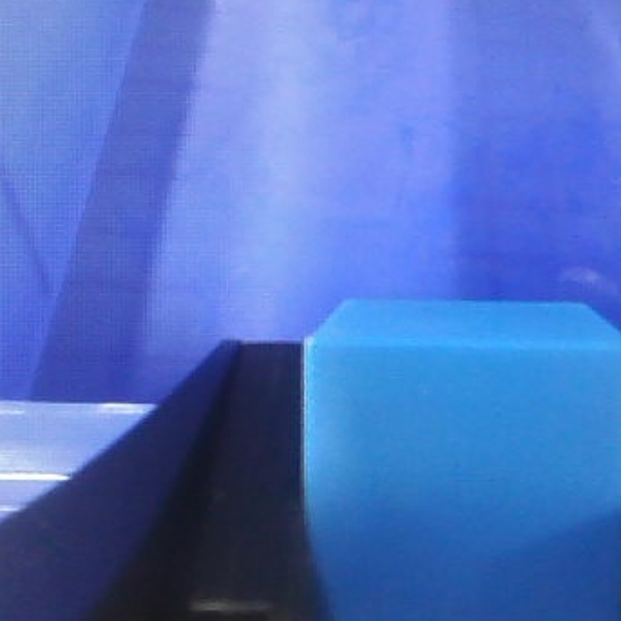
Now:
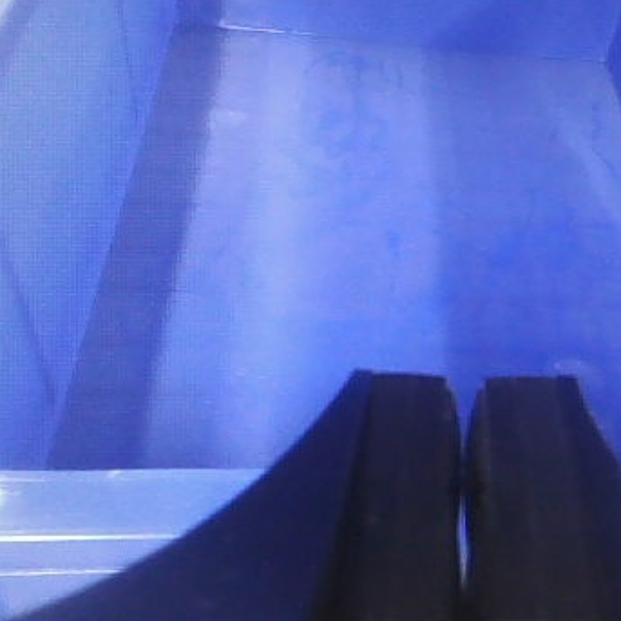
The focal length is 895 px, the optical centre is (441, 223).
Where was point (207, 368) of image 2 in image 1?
[208, 262]
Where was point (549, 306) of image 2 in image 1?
[567, 212]
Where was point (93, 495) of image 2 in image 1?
[71, 430]
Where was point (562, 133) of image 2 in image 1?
[591, 23]
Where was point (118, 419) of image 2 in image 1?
[115, 311]
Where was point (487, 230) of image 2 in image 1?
[506, 128]
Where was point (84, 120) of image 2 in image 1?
out of view
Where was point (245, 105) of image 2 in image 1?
out of view
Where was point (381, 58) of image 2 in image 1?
out of view
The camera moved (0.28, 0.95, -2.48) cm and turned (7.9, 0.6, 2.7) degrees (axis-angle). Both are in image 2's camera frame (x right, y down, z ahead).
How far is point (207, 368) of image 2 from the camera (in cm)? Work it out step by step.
Match in image 1: (208, 262)
Lens distortion: small
Corrected for the turn = (208, 262) rotated by (-7.9, -0.6, -2.7) degrees = (199, 399)
Shift in y = 399 - 368 = 31 px
Pixels from centre = 399 - 223 = 176 px
Depth = (focal length * move down - pixels from centre * move ahead) / shift = (895 * 0.95 - 176 * (-2.48)) / 31 = (850.25 - (-436.48)) / 31 = 1286.73 / 31 = 41.5 cm
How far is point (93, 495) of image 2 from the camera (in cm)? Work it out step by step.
Match in image 1: (71, 430)
Lens distortion: small
Corrected for the turn = (71, 430) rotated by (-7.9, -0.6, -2.7) degrees = (57, 585)
Shift in y = 585 - 495 = 90 px
Pixels from centre = 585 - 223 = 362 px
Depth = (focal length * move down - pixels from centre * move ahead) / shift = (895 * 0.95 - 362 * (-2.48)) / 90 = (850.25 - (-897.76)) / 90 = 1748.01 / 90 = 19.4 cm
